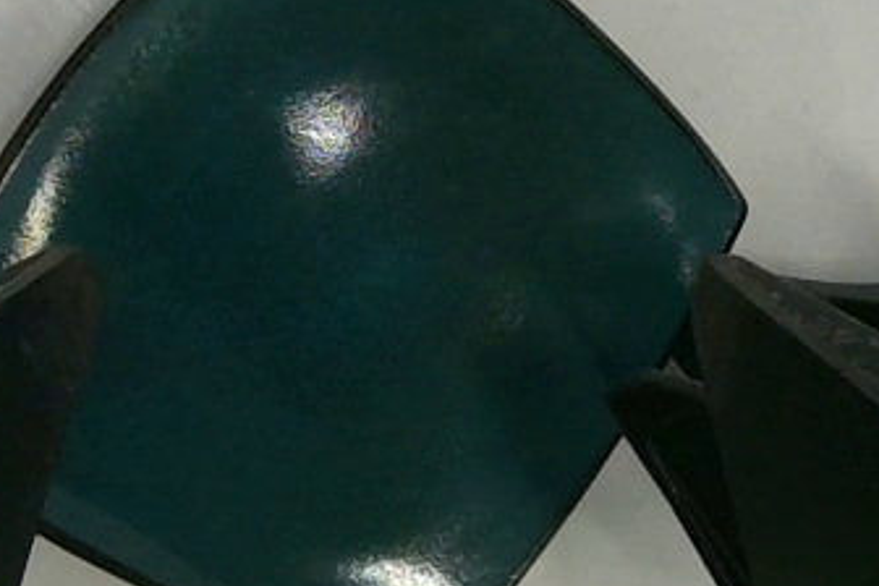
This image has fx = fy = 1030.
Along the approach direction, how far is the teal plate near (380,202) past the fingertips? ~7.5 cm
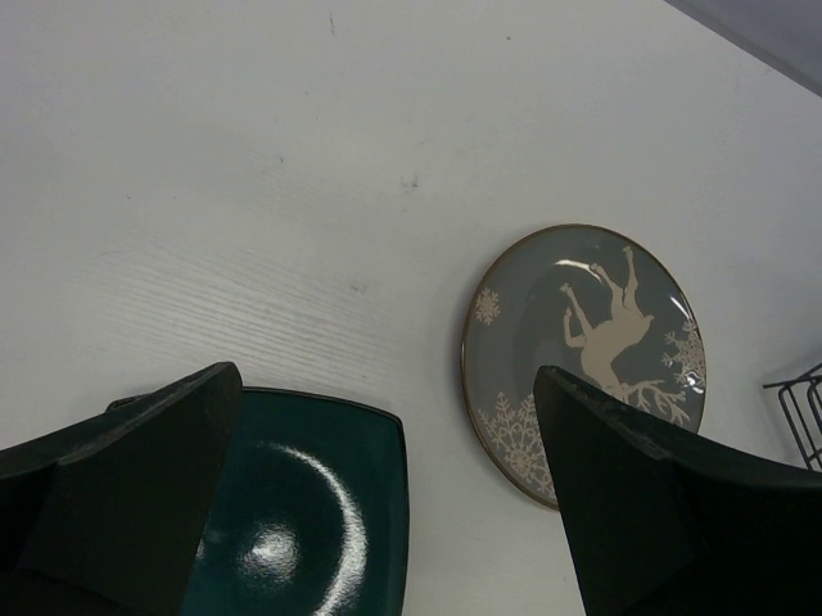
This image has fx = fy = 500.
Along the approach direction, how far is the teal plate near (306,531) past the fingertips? ~0.6 cm
